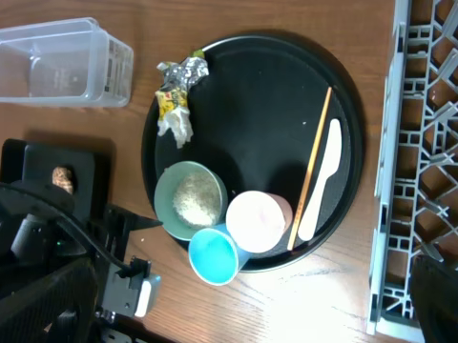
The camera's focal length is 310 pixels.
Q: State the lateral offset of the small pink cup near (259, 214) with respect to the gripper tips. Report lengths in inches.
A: Right 0.2 in.
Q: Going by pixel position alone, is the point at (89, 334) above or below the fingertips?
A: Below.
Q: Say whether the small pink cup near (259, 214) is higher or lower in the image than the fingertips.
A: Higher.
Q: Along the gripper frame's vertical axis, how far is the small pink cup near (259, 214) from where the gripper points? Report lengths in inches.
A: Down 5.5 in.
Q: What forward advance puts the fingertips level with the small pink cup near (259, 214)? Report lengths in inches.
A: 10.1 in.
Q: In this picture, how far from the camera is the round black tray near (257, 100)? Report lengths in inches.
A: 18.8 in.
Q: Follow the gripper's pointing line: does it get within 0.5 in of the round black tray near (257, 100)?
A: No.
